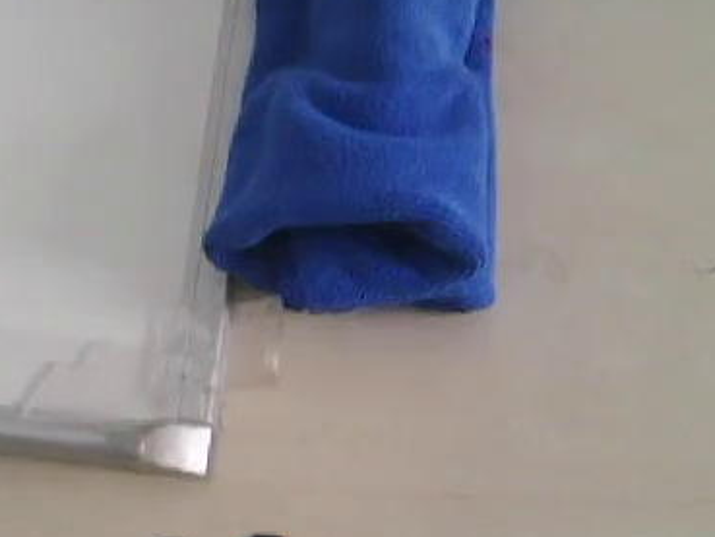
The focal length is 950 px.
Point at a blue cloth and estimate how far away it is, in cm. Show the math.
Pixel: (374, 121)
Opposite edges: (241, 113), (495, 121)
Size in pixels = sqrt((495 - 241)^2 + (121 - 113)^2) = 254 px
Real size: about 7.5 cm
Depth = focal length * real size / size in pixels = 950 * 7.5 / 254 = 28.1 cm
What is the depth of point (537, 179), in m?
0.293
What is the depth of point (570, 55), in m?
0.302
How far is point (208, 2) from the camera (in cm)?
32.8
